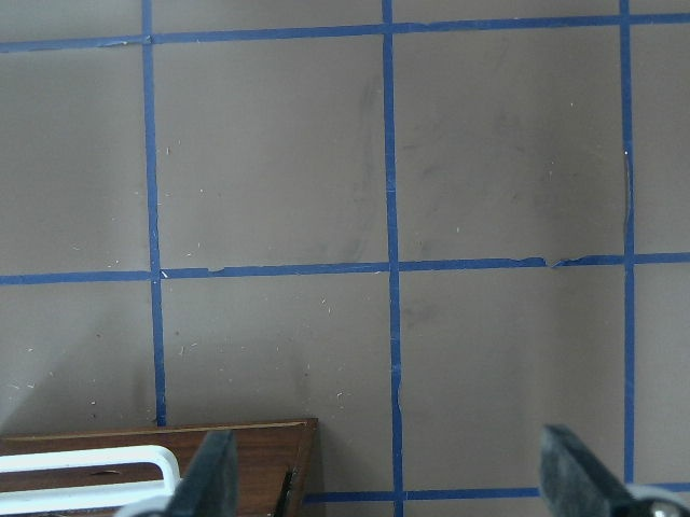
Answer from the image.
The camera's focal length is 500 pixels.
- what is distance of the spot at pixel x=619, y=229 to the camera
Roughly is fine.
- Looks like 50 centimeters.
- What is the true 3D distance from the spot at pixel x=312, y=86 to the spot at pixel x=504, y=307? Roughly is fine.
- Looks like 30 centimeters.
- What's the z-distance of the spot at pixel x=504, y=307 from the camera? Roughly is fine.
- It's roughly 51 centimeters from the lens.
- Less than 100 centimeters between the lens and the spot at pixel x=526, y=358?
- Yes
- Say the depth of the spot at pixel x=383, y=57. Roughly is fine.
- About 50 centimeters.
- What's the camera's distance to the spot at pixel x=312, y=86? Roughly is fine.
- Looks like 50 centimeters.
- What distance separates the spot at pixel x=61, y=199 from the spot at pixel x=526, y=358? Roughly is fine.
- Best guess: 50 centimeters.
